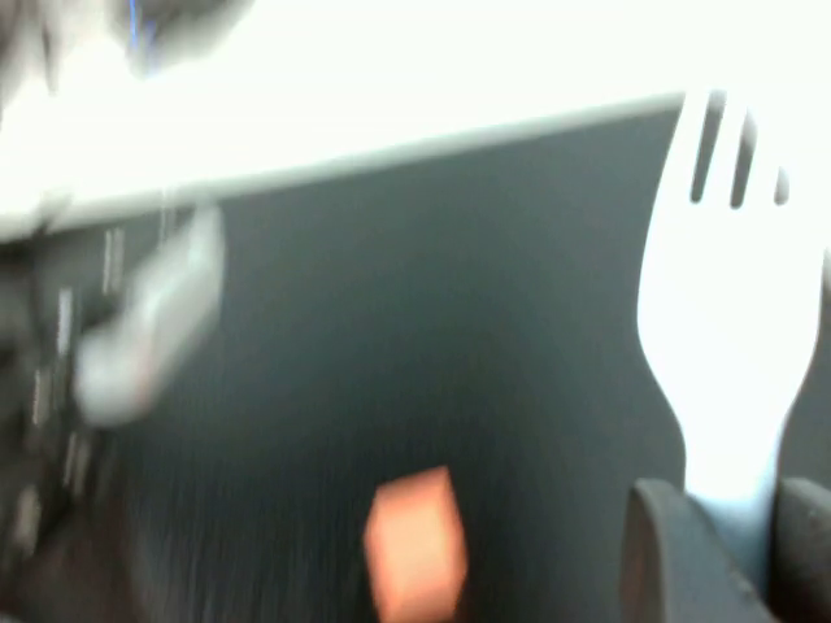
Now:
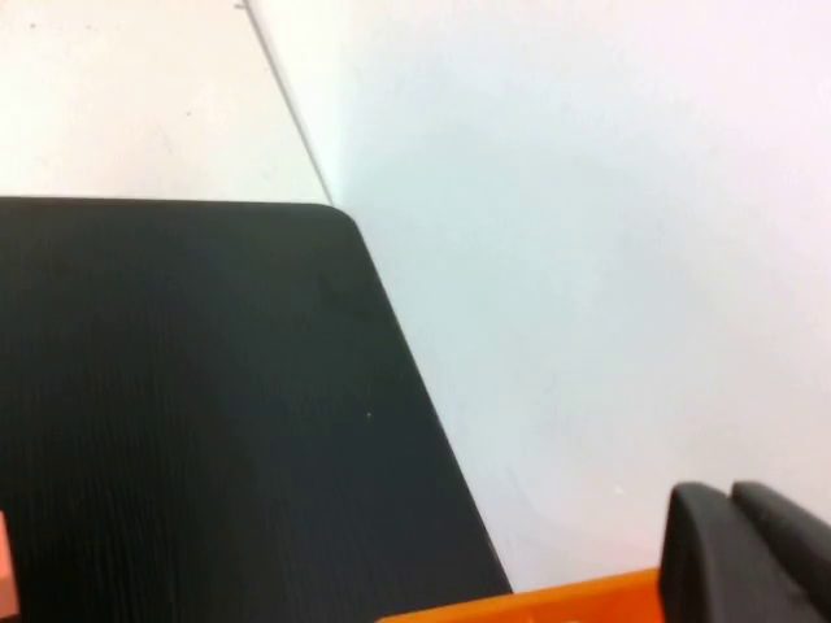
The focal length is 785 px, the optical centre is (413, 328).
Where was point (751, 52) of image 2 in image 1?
out of view
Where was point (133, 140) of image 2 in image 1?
[485, 79]
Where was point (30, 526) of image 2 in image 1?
[465, 486]
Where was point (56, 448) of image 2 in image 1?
[473, 407]
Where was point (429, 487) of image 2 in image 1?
out of view
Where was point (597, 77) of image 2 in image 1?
out of view
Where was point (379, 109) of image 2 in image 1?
out of view
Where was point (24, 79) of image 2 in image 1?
[375, 40]
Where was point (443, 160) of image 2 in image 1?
out of view
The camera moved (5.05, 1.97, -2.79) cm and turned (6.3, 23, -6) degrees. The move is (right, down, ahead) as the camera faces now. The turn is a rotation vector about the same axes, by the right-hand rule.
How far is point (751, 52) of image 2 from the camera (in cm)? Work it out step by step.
Match in image 1: out of view, so can't triangulate
Estimated depth ≈ 28.1 cm
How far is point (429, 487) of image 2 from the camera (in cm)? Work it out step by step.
Match in image 1: out of view, so can't triangulate
Estimated depth ≈ 48.2 cm
